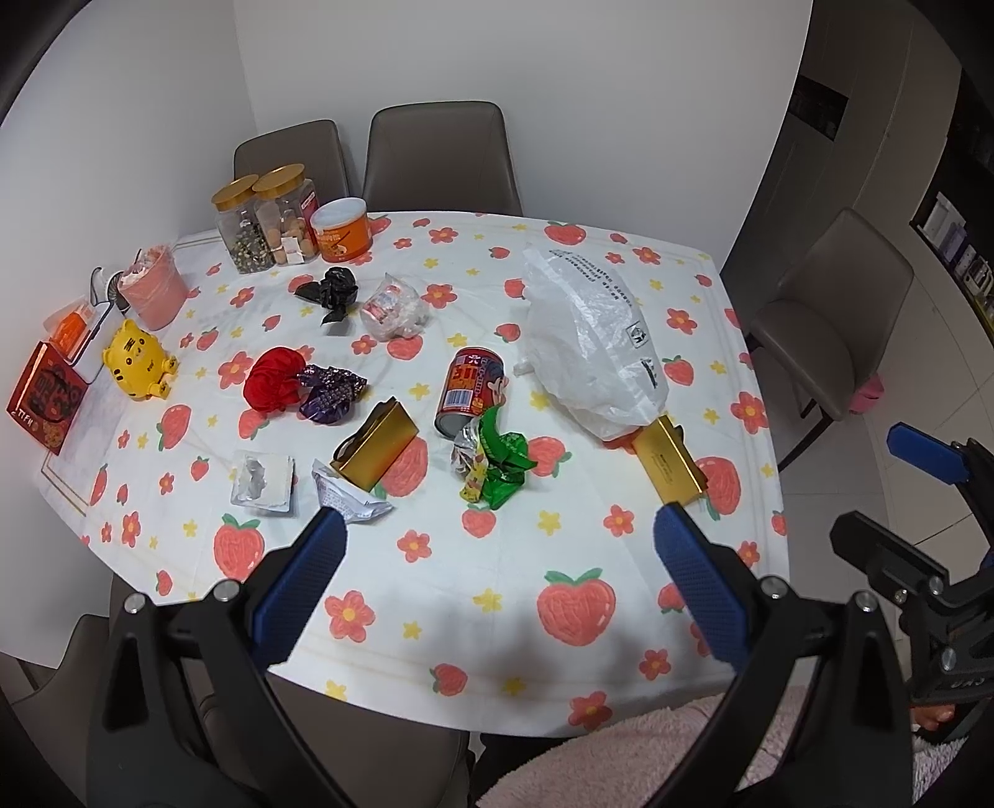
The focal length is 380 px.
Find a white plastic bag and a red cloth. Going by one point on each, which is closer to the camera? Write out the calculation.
White plastic bag: at (584, 332), depth ≈ 35.0 cm
Red cloth: at (271, 388), depth ≈ 38.8 cm
Comparison: 35.0 < 38.8
Closer to the camera: white plastic bag
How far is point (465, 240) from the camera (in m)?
0.624
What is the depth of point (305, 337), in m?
0.500
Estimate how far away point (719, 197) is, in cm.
97.8
